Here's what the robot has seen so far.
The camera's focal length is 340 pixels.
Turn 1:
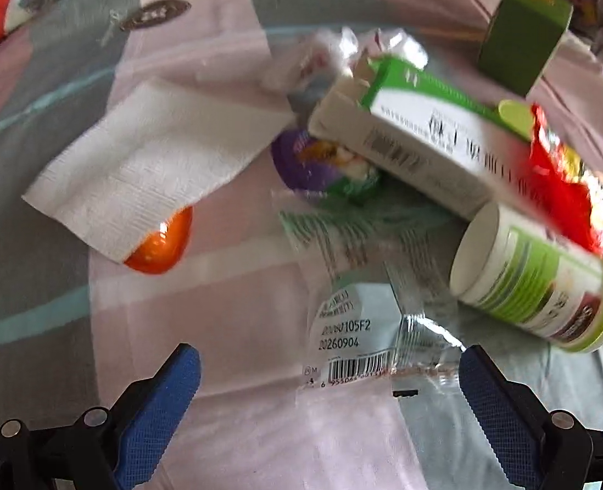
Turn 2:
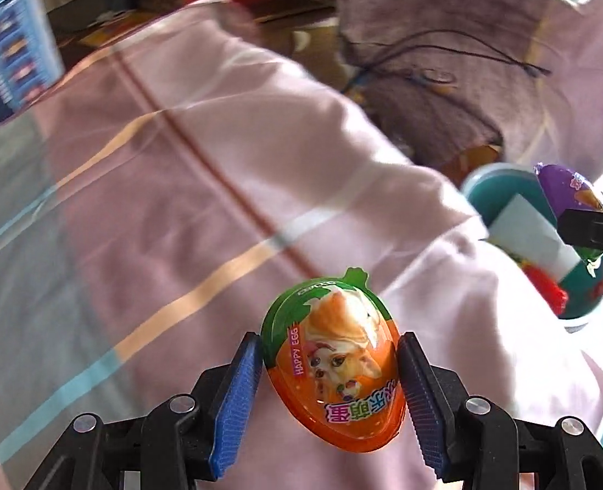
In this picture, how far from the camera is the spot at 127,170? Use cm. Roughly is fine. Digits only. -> 29
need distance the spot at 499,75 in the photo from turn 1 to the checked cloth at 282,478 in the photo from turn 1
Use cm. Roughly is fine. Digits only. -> 36
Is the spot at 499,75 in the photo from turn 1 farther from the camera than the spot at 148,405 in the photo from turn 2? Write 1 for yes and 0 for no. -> 1
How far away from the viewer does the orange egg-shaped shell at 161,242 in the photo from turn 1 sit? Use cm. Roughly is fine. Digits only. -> 15
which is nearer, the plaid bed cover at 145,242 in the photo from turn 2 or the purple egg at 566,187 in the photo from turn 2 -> purple egg
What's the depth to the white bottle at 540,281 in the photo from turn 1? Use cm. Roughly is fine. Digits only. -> 12
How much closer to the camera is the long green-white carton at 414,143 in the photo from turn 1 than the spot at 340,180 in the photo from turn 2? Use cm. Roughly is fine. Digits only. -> 12
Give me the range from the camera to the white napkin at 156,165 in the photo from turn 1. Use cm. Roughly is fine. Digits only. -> 16
